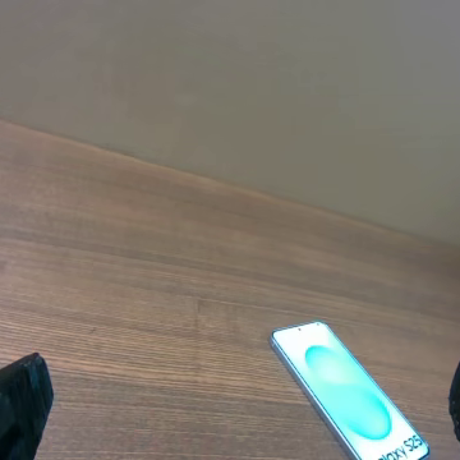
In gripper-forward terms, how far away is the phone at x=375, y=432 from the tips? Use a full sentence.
Along where the gripper points, the separation between its tips and the phone at x=375, y=432 is 14.8 cm.
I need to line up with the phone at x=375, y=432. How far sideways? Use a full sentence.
With respect to the gripper tips, the lateral displacement of the phone at x=375, y=432 is 9.2 cm to the right.
